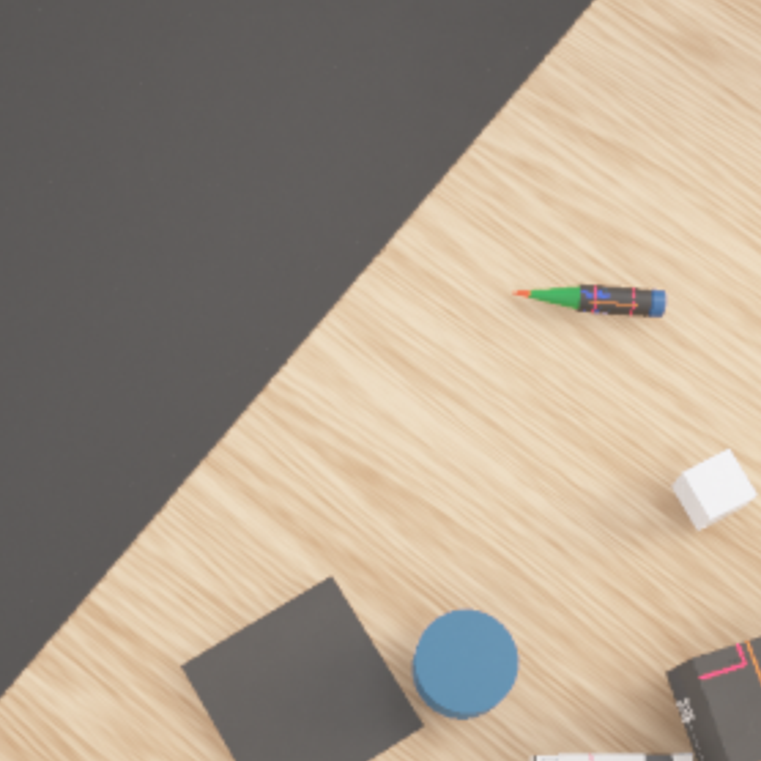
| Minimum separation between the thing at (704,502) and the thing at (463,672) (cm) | 13.1 |
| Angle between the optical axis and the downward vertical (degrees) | 18 |
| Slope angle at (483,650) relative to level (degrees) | 0 |
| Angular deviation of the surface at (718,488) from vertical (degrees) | 90 |
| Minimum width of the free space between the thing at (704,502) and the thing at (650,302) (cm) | 9.2 |
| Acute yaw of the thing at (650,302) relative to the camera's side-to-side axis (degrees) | 4 |
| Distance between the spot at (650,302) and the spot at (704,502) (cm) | 12.7 |
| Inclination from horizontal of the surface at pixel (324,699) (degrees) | 0 |
